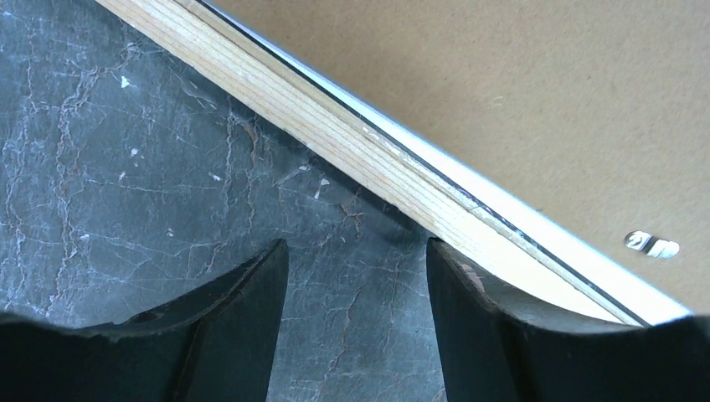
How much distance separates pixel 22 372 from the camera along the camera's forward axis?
0.036 metres

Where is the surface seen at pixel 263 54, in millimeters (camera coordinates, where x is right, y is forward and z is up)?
(-32, 120, 49)

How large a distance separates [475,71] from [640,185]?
0.285ft

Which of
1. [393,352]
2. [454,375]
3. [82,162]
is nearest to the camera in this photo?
[454,375]

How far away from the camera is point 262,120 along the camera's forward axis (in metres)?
0.142

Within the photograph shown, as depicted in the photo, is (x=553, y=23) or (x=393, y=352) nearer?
(x=553, y=23)

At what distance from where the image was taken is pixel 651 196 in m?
0.153

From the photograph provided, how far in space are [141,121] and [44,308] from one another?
8.9 centimetres

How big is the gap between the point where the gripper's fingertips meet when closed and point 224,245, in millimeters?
55

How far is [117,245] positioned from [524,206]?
0.552 ft

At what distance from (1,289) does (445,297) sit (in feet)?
0.577

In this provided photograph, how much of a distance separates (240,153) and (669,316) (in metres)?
0.197

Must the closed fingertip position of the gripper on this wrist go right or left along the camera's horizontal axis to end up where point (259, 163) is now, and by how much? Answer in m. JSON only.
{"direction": "left", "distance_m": 0.039}

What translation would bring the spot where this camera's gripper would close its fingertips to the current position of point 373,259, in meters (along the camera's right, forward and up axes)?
(0.008, 0.007, -0.006)

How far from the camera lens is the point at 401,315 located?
163 millimetres

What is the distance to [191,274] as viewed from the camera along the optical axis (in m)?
0.151

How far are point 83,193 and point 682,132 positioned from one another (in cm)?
24.6

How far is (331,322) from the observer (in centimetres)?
16.0

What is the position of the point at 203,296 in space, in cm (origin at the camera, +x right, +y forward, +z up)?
(-3.8, 8.8, -2.3)

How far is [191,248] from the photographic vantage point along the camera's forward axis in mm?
149

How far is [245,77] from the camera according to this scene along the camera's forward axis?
0.118 metres

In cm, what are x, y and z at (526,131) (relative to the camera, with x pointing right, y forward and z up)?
(6.7, 14.5, 2.9)

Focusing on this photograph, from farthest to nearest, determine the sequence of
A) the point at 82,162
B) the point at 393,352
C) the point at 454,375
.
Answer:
the point at 393,352 > the point at 82,162 > the point at 454,375

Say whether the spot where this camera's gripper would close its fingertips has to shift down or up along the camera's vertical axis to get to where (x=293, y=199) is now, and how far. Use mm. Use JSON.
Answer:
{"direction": "up", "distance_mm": 20}

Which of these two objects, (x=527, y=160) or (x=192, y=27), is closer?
(x=192, y=27)

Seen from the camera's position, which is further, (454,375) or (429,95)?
(429,95)

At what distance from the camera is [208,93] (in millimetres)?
139
